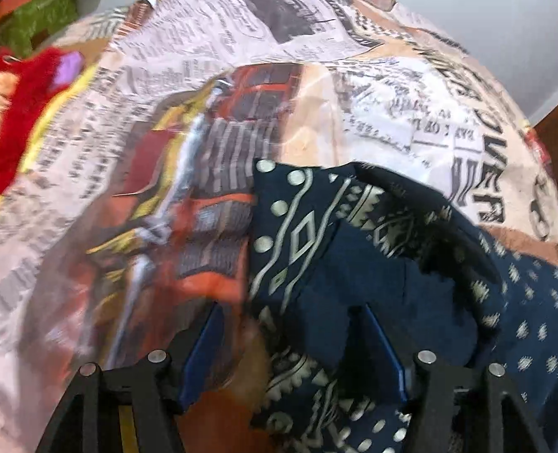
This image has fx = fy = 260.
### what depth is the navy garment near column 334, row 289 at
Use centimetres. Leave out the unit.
12.4

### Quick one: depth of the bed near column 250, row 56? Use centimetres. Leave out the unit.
22.6

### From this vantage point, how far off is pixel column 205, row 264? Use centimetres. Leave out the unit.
12.7

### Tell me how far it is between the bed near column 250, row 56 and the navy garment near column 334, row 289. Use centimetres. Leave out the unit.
24.3

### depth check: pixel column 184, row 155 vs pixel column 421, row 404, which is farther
pixel column 184, row 155

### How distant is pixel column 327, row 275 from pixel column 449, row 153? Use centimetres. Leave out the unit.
14.6

